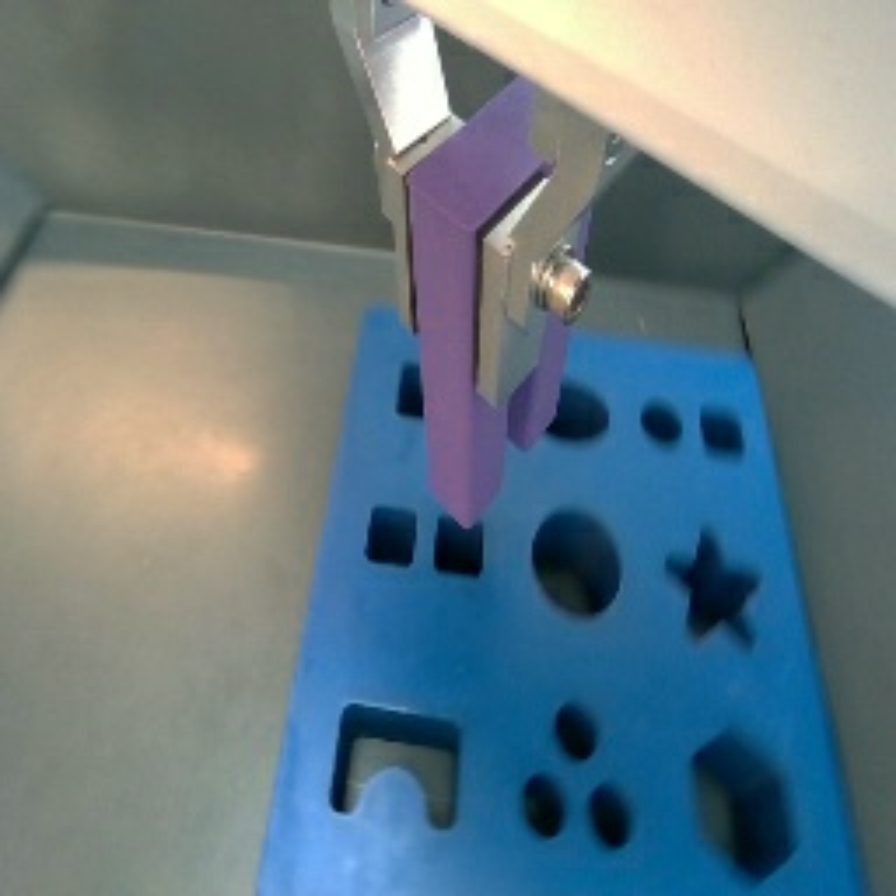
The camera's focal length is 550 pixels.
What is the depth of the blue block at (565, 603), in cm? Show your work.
Actual size: about 22.8 cm
Opposite edges: (313, 603), (799, 603)
Size in pixels = 799 - 313 = 486 px
Distance from the camera = focal length * actual size / size in pixels = 550 * 22.8 / 486 = 25.8 cm
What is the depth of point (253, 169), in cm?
38.7
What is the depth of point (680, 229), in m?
0.38
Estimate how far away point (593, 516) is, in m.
0.27
